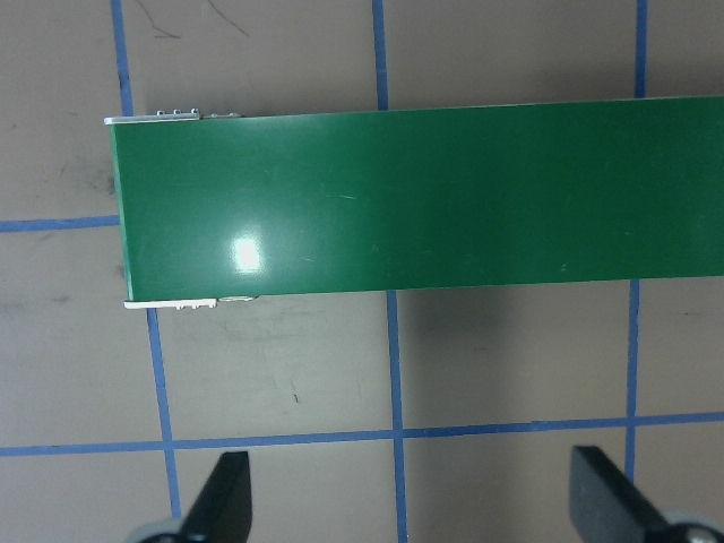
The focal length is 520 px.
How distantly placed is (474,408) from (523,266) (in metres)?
0.17

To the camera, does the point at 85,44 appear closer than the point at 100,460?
Yes

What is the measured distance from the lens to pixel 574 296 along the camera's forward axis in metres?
0.52

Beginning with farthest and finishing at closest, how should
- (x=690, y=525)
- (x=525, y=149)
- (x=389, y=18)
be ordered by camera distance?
(x=389, y=18)
(x=525, y=149)
(x=690, y=525)

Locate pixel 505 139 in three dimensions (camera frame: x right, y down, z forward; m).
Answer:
(0.113, -0.108, 0.430)

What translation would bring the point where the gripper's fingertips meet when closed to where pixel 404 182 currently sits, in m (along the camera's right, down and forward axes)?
(0.019, -0.132, 0.276)

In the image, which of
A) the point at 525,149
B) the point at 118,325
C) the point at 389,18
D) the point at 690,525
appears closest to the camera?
the point at 690,525

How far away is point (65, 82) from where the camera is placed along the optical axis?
491 mm

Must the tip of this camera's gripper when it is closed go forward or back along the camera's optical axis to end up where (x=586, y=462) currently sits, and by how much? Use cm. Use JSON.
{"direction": "back", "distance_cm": 2.6}

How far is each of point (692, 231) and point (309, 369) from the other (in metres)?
0.37

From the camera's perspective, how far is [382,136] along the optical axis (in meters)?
0.43

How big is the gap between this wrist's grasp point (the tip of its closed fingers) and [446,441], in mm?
405

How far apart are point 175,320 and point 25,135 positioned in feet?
0.74

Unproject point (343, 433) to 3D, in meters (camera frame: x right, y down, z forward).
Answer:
(-0.024, 0.169, 0.541)

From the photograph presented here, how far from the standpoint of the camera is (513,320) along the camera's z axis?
0.52 meters

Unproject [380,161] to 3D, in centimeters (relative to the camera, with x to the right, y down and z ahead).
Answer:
(1.1, -9.1, 43.4)

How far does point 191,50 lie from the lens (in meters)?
0.49

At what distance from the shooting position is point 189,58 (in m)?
0.49

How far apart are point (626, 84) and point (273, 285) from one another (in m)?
0.38

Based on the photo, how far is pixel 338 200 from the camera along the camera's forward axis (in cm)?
43.9

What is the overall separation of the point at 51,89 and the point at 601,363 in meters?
0.60

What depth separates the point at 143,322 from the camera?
0.53 m

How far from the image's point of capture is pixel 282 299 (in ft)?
1.71

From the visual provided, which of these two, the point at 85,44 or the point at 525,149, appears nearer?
the point at 525,149

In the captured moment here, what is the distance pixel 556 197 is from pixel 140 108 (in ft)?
1.27

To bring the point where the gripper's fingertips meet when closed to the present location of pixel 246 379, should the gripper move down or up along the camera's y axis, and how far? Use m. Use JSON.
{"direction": "down", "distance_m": 0.052}

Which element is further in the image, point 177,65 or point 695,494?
point 695,494
